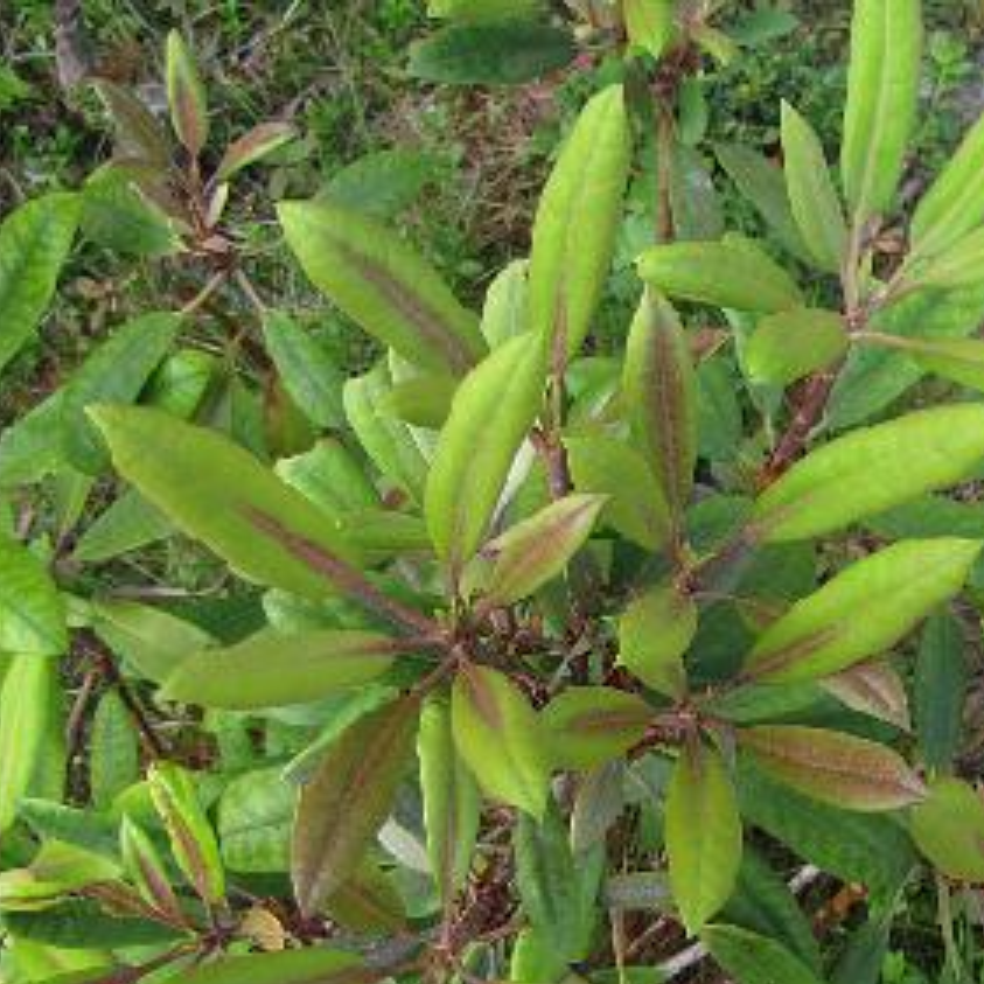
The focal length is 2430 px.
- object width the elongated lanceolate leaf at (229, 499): 3.7 centimetres
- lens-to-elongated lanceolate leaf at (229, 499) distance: 91.9 centimetres
